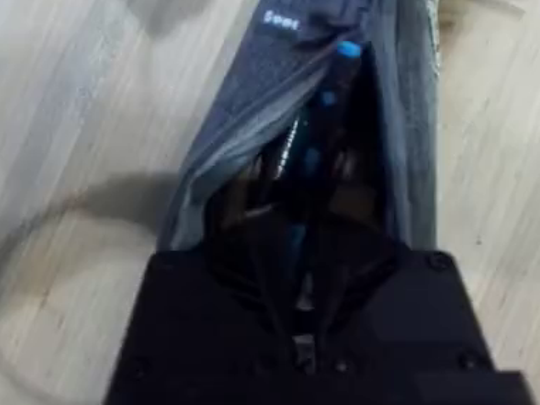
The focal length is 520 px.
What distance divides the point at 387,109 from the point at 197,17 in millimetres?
125

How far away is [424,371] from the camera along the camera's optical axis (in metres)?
0.118

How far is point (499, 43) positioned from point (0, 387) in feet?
1.022

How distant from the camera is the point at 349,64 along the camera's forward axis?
0.182 meters

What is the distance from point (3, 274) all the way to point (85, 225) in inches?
1.80

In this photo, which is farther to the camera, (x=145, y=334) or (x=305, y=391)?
(x=145, y=334)

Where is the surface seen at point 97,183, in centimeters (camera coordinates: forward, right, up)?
(26.2, -8.5, 1.0)

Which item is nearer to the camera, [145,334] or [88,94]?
[145,334]

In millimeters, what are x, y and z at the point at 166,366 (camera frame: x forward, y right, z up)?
(126, -25, -39)

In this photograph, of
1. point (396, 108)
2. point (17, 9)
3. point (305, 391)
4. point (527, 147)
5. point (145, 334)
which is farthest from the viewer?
point (527, 147)

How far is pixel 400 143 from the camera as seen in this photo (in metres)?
0.184

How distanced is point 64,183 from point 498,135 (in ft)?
0.742

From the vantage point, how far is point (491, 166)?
0.274 metres

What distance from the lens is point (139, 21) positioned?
0.842ft

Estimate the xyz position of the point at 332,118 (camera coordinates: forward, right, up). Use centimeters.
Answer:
(18.4, 2.2, 3.0)

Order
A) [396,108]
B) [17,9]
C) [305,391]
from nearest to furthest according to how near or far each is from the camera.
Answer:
[305,391]
[396,108]
[17,9]

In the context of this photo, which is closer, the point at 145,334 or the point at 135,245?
the point at 145,334

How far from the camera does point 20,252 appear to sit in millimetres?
262

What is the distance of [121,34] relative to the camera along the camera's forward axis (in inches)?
10.10

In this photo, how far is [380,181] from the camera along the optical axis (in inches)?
7.30

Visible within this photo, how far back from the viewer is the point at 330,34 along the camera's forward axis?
18.7cm

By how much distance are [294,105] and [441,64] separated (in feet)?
0.398

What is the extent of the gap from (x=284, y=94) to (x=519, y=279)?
181 mm
